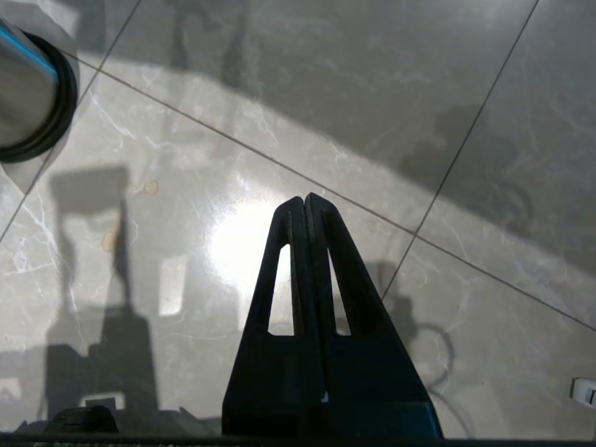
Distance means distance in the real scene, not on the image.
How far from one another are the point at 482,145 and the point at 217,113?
427mm

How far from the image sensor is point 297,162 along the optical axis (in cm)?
64.2

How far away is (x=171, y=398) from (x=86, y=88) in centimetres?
53.4

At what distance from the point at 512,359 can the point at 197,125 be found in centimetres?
61.4

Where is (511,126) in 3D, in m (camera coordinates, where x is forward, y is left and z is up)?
(0.643, -0.335, 0.152)

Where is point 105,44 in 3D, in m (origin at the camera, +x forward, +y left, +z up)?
(0.658, 0.331, 0.307)

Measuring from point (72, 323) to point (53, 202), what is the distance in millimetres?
203

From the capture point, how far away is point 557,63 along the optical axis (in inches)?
25.66

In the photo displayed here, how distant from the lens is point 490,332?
2.024 feet

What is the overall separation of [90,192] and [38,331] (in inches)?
9.59

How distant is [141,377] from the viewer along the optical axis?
2.017 feet

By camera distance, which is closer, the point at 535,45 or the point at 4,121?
the point at 4,121

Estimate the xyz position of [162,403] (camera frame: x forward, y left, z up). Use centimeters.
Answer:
(61.1, 21.4, -28.5)

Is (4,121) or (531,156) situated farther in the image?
(531,156)

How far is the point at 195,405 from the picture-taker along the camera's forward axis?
24.03 inches

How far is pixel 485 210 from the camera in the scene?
2.072 ft

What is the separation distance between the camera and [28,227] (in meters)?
0.634

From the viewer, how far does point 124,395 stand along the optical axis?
24.11 inches

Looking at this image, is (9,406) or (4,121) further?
(9,406)

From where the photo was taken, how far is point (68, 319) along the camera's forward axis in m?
0.621

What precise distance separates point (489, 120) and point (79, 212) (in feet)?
2.231
